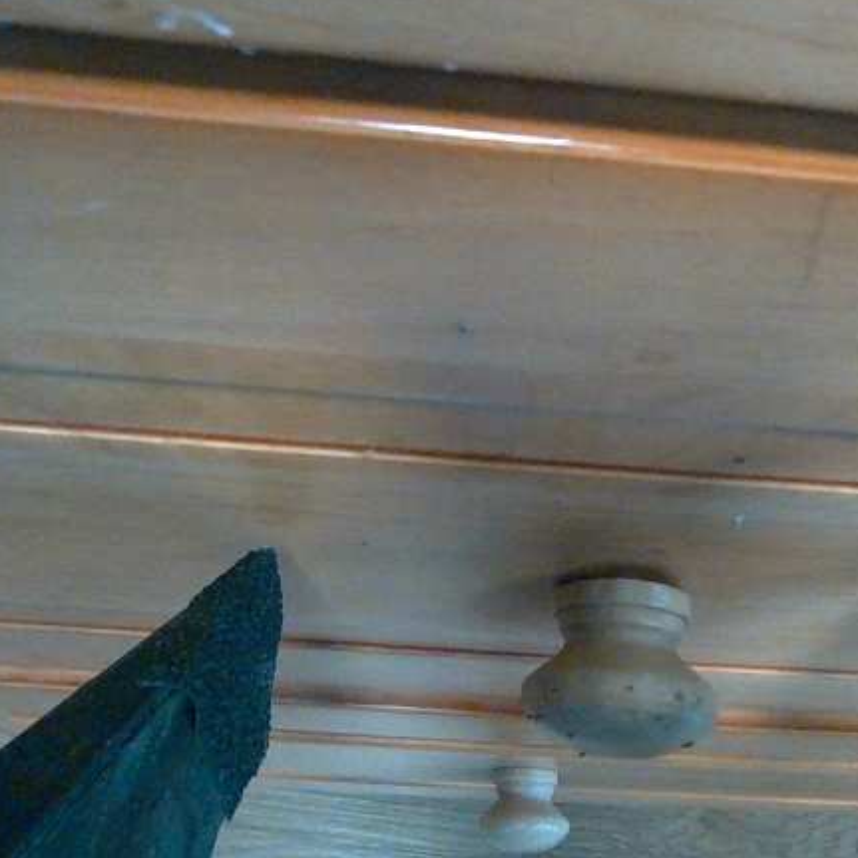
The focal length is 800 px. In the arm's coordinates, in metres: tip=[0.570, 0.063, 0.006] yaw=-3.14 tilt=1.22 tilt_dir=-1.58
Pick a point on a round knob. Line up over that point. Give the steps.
Round knob: pixel (524, 823)
Spot straight below the gripper: (585, 574)
Gap right in the picture: about 0.001 m
Gap up in the picture: about 0.002 m
Picture right, in the arm's axes = (cos(yaw), sin(yaw)) = (cos(-3.14), sin(-3.14)) = (-1.000, -0.002)
Picture up, in the arm's axes = (-sin(yaw), cos(yaw)) = (0.002, -1.000)
Move = gap right * picture right + gap up * picture up = 0.001 * (-1.000, -0.002) + 0.002 * (0.002, -1.000) = (-0.001, -0.002) m
New position = tip + move = (0.570, 0.063) + (-0.001, -0.002) = (0.569, 0.061) m
Length of the move = sqrt((-0.001)^2 + (-0.002)^2) = 0.002 m
Lined up to begin with (within 0.02 m)? 0.002 < 0.02, so yes
